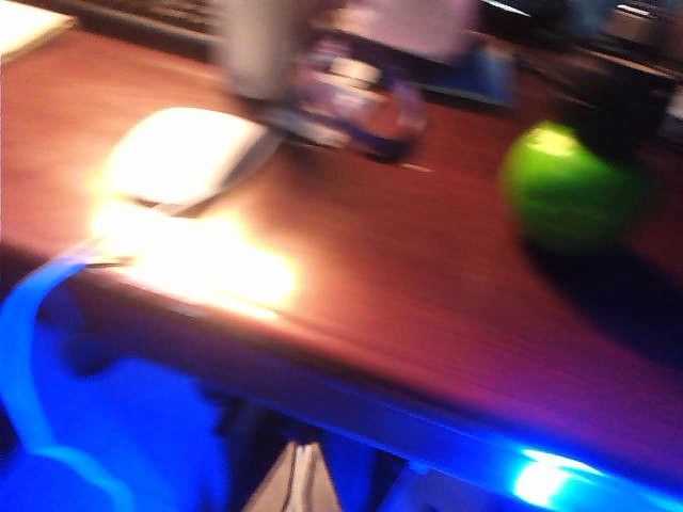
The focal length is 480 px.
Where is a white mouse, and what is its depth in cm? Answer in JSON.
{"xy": [181, 155], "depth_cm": 30.9}
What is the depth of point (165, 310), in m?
0.244
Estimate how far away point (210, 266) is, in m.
0.262
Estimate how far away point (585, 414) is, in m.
0.230
